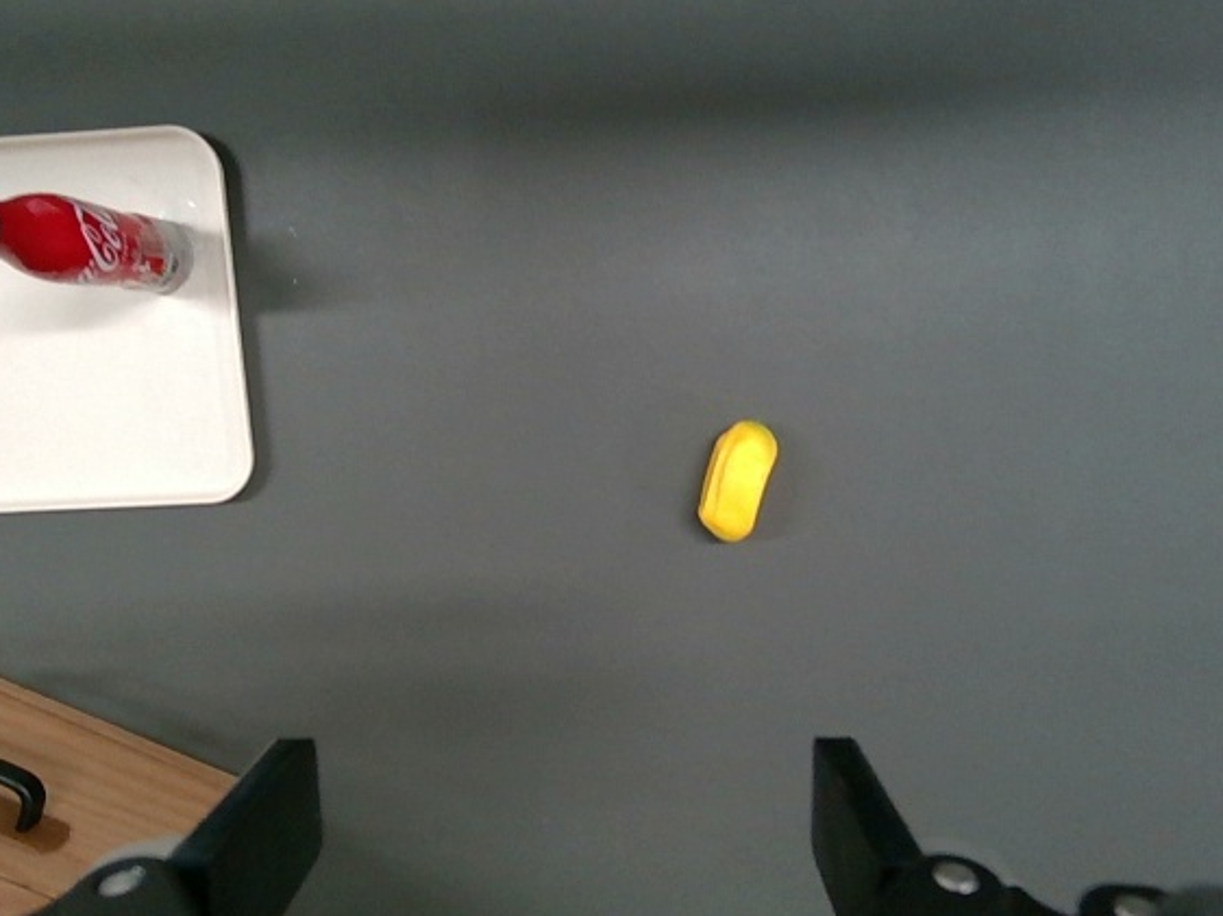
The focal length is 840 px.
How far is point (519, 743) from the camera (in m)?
0.638
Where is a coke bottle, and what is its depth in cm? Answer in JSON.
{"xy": [57, 236], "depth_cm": 47.0}
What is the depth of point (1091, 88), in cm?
56.2
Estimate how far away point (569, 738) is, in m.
0.636
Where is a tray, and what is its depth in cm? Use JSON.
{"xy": [57, 403], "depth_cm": 61.7}
